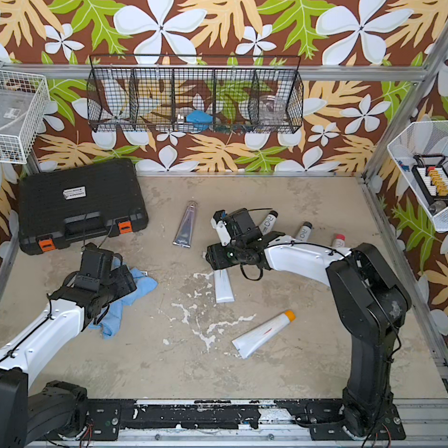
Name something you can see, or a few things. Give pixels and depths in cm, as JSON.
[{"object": "silver purple toothpaste tube", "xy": [182, 238], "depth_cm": 105.7}, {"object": "black tool case orange latches", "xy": [69, 204], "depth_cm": 107.0}, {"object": "white tube orange cap", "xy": [246, 342], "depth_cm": 86.3}, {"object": "blue object in basket", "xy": [201, 119], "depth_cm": 96.7}, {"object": "black base rail", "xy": [323, 419], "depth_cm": 75.8}, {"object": "black wire basket", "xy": [163, 93], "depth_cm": 100.4}]
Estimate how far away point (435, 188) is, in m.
0.828
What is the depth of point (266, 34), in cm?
88.8
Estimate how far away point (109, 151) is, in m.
1.199
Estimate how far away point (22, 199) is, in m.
1.084
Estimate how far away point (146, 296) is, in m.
0.939
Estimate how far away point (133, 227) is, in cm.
104.8
